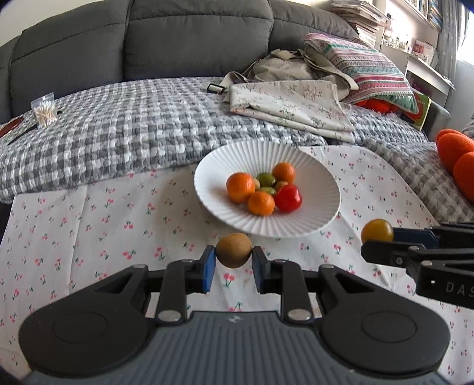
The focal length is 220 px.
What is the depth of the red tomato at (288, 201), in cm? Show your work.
Actual span ≈ 3.6 cm
Endpoints: (282, 187), (292, 211)
Span in the image = √((292 − 282)² + (211 − 187)²) = 26 px
Depth = focal length × actual span / span in the image = 220 × 3.6 / 26 = 30.5 cm
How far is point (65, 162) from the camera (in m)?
0.316
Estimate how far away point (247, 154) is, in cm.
38.1
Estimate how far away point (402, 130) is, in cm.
56.5
